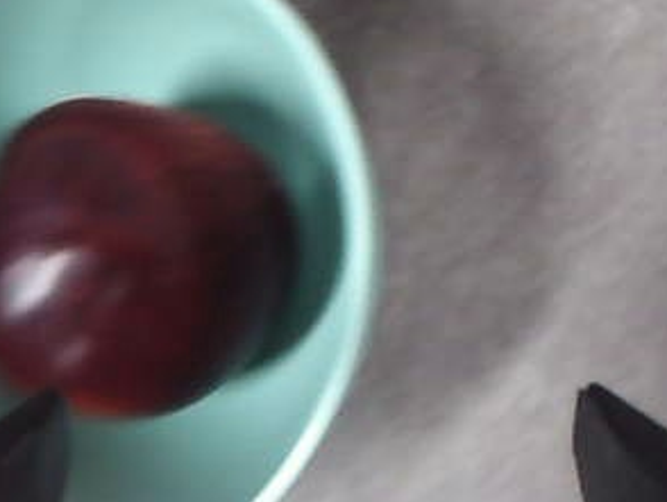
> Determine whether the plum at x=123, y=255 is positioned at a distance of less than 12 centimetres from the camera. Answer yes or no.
no
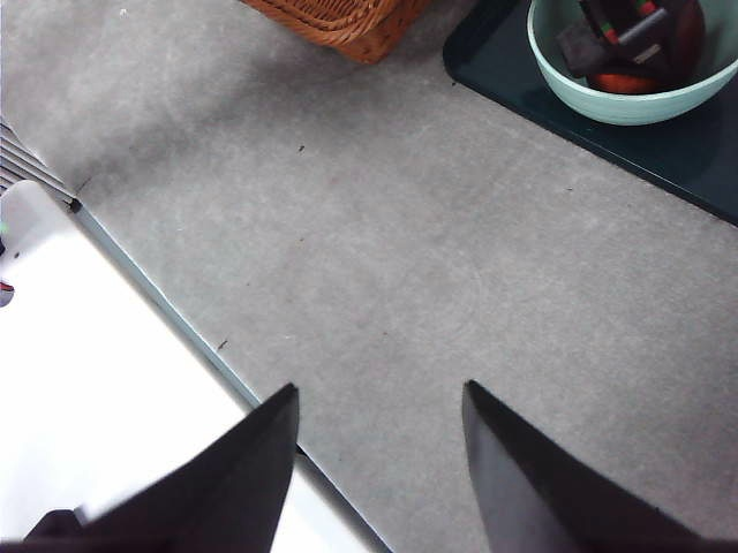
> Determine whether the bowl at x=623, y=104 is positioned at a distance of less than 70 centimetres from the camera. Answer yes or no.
yes
